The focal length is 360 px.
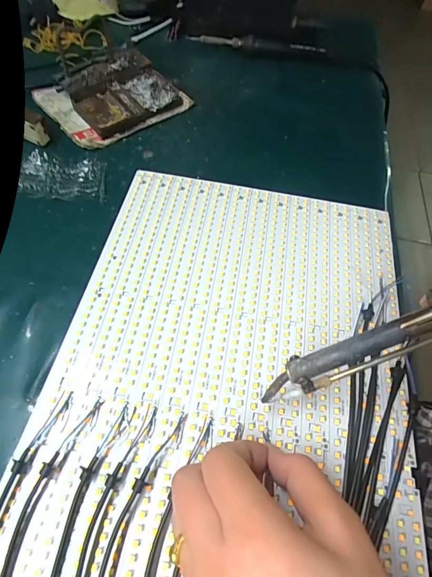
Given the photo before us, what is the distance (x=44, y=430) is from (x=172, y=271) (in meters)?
0.138

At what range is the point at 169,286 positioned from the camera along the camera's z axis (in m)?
0.276

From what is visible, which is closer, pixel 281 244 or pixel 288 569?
pixel 288 569

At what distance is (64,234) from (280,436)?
252mm

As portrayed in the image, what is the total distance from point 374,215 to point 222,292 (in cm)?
16.2

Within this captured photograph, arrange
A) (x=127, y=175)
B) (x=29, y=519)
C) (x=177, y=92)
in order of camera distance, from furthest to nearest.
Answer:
(x=177, y=92) > (x=127, y=175) > (x=29, y=519)

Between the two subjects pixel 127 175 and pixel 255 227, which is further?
pixel 127 175

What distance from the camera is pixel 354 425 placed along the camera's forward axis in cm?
23.2

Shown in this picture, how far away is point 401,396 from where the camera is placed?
24.3 centimetres

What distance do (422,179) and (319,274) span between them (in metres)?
1.446

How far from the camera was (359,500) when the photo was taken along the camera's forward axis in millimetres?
209

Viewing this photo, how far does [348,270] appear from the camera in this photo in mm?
292

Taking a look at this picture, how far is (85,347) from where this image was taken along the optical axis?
0.246m

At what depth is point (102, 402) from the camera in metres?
0.229

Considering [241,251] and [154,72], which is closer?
[241,251]

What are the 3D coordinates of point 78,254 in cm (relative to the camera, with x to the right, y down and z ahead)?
(-12.3, -3.0, 32.1)

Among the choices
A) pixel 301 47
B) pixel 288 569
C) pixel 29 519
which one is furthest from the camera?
pixel 301 47

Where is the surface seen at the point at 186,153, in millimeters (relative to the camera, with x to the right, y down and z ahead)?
(-33, -150, 398)

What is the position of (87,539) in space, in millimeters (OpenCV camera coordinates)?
(-69, 134, 192)

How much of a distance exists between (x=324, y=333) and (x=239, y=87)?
0.360 m

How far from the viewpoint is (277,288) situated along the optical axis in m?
0.280

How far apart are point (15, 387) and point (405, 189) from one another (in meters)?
1.571

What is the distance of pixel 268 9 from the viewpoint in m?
0.469
